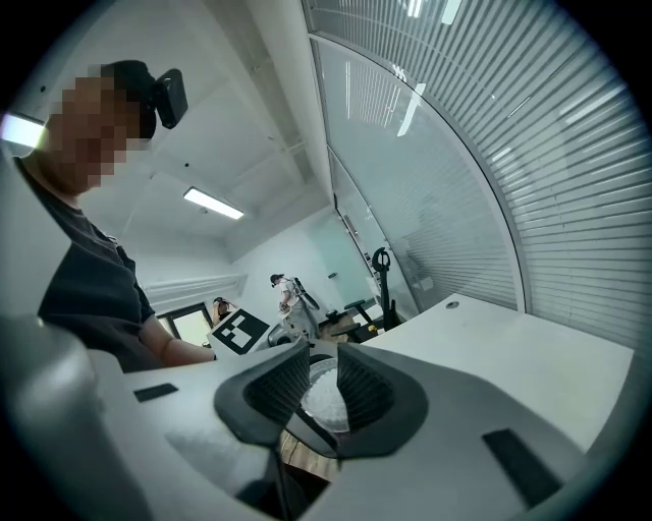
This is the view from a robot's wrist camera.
Could you check if point x=300, y=187 is closer to the camera than 5 ft? no
please estimate depth for point x=221, y=193 7.4 ft or so.
Which one's nearer, point x=290, y=143 or point x=206, y=185? Closer: point x=206, y=185
Camera-wise, point x=266, y=307 or point x=192, y=303, which is closer? Closer: point x=192, y=303
How far off is point x=206, y=243 from whoever took this picture? The depth is 9.4 ft.
How far apart, point to point, are point x=192, y=303 and point x=300, y=187? Estimated: 10.6 ft.
